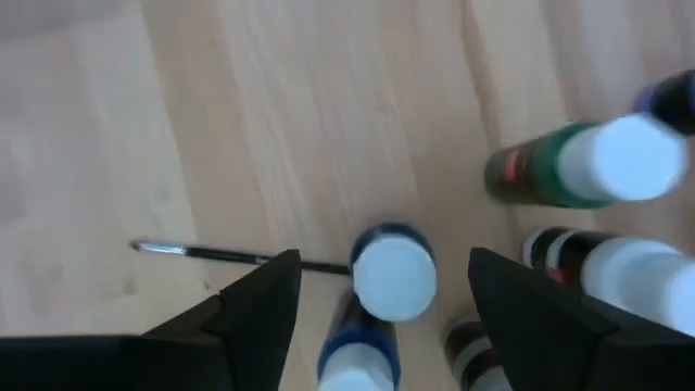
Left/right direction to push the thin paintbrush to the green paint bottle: right.
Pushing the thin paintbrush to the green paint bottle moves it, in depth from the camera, closer
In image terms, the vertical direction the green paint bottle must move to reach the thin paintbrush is down.
